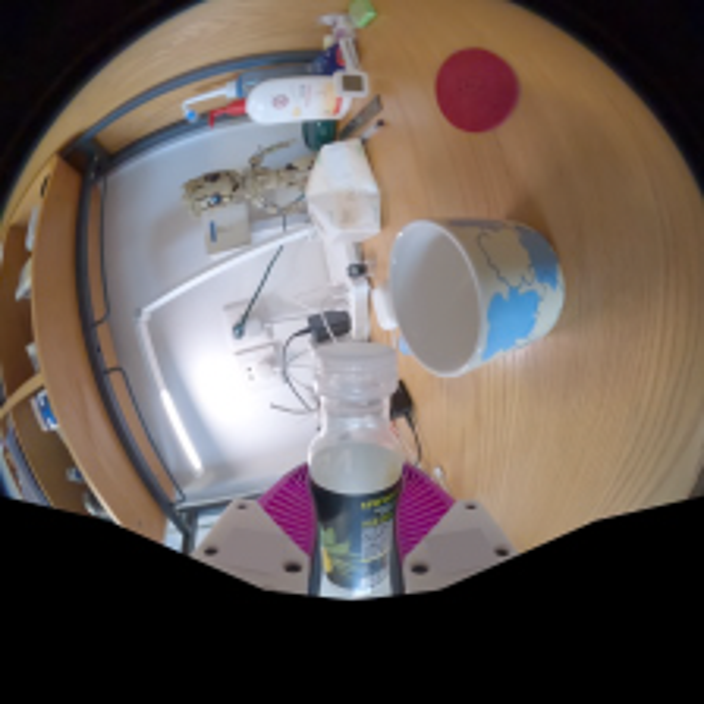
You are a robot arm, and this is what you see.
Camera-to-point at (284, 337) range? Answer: approximately 530 millimeters
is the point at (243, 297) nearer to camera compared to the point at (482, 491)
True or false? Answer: false
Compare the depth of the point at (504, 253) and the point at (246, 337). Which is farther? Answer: the point at (246, 337)
